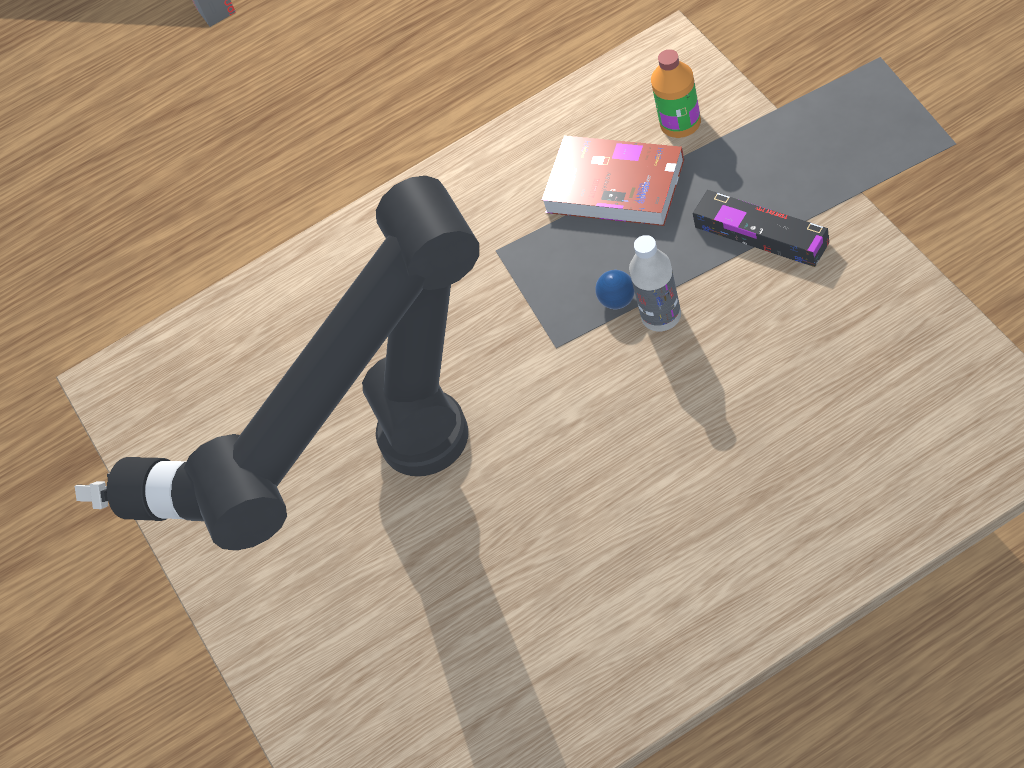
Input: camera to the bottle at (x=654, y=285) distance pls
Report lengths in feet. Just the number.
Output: 8.6
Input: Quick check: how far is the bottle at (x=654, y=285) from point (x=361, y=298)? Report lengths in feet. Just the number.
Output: 1.6
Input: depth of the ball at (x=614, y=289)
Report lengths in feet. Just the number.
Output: 8.8
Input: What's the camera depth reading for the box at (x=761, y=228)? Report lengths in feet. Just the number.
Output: 8.9
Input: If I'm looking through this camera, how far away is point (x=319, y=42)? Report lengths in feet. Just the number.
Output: 13.7
